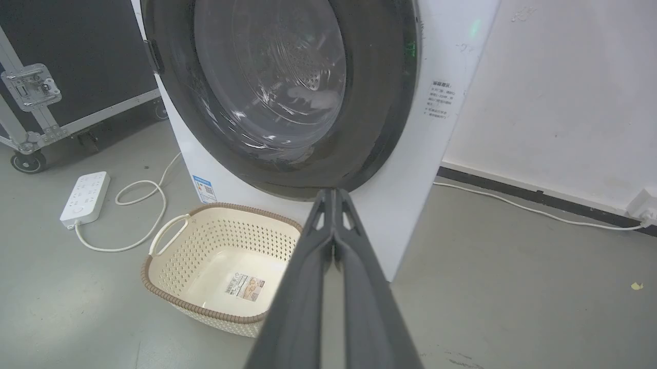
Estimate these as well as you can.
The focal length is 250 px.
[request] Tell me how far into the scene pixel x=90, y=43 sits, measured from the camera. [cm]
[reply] 84.8 cm
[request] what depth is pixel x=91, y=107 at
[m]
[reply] 0.924 m
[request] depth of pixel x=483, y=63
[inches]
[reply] 28.0 in
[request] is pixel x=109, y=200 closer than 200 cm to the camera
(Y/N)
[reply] Y
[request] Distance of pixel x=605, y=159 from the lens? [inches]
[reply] 27.8 in
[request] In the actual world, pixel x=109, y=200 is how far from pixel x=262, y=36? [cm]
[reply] 79.8 cm
